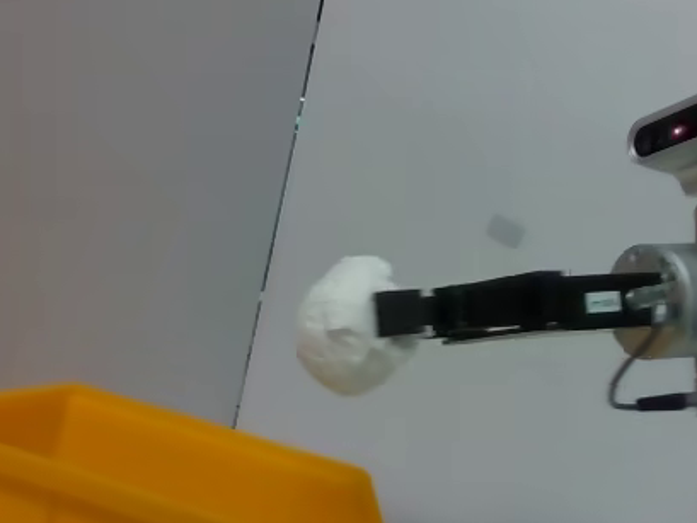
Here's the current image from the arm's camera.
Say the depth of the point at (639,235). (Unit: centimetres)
Approx. 81.4 cm

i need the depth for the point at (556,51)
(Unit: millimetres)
Approx. 838 mm

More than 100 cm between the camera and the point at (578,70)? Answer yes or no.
No

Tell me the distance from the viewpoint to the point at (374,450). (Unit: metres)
Approx. 0.872 m

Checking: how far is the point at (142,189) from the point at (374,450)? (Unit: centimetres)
Approx. 31.0 cm

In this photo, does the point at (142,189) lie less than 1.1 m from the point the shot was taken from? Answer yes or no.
Yes

